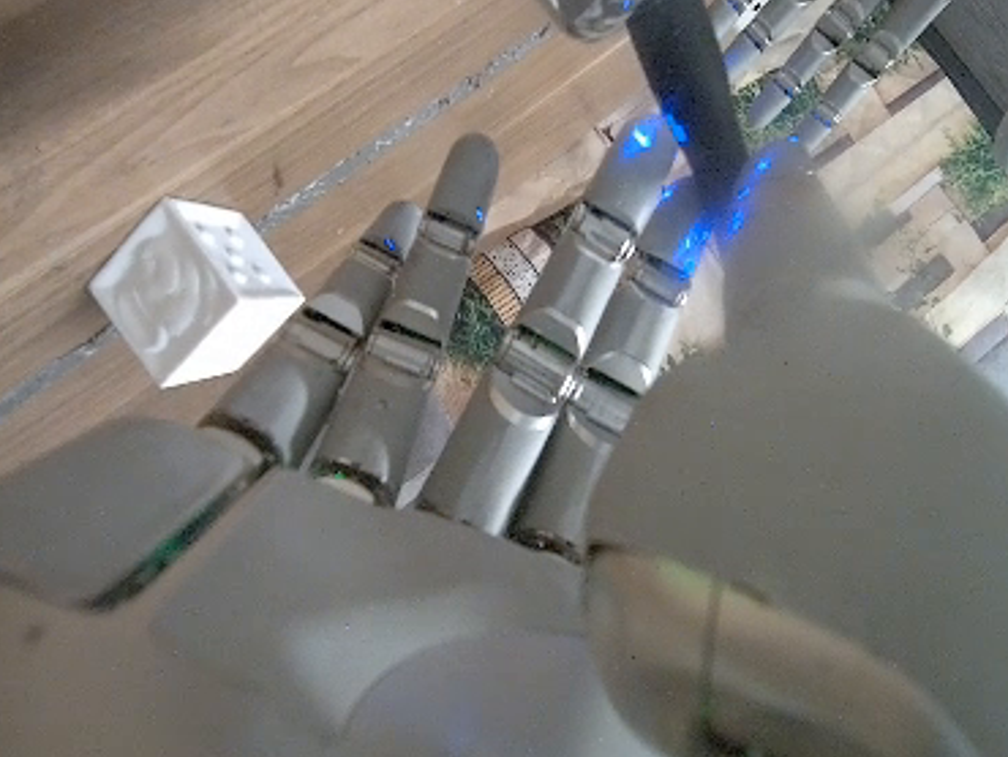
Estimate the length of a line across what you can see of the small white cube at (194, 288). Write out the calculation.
True span ~ 7.1 cm
Opposite edges: (125, 340), (260, 239)
Apparent span = sqrt((260 - 125)**2 + (340 - 239)**2) = 169 px
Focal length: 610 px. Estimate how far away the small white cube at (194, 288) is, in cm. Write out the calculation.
Depth = focal length * true span / apparent span = 610 * 7.1 / 169 = 25.6 cm
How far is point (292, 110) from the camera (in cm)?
26.0
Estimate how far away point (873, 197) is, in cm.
72.4
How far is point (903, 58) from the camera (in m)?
0.777
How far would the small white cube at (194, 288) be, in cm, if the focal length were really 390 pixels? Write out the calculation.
Depth = focal length * true span / apparent span = 390 * 7.1 / 169 = 16.4 cm
